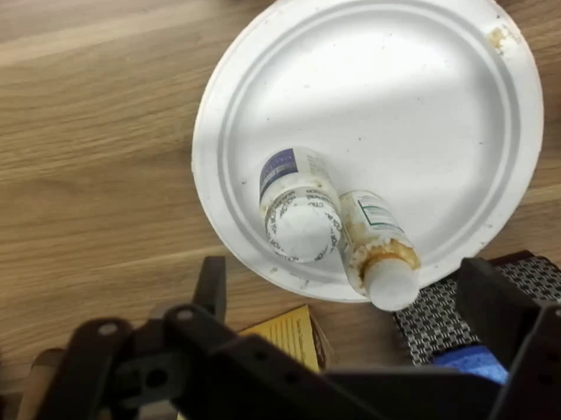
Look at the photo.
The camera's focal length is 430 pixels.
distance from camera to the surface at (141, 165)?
Approximately 29.5cm.
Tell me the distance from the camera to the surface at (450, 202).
About 31.0cm.
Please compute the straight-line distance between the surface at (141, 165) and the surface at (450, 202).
Estimated: 21.7cm.
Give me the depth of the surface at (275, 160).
The depth is 27.0cm.
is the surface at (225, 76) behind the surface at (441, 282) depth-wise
No.
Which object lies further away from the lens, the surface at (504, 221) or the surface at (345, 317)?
That would be the surface at (345, 317).
